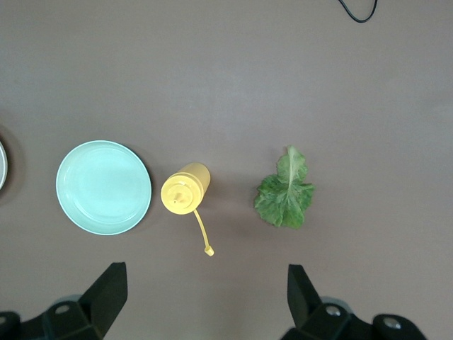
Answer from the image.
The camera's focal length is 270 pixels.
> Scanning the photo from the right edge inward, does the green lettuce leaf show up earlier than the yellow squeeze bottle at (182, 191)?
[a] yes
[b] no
a
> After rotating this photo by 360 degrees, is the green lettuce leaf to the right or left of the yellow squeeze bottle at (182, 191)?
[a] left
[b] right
b
